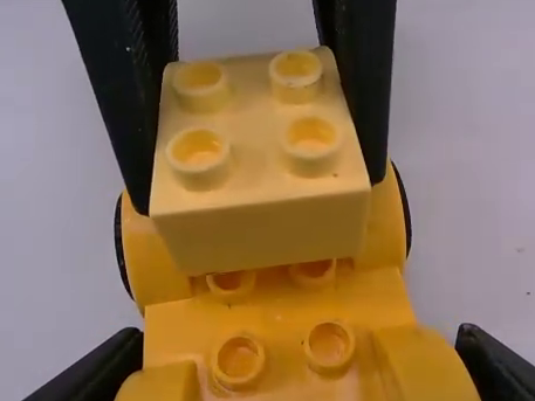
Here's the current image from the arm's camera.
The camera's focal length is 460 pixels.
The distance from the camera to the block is 73mm.
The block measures 32mm across.
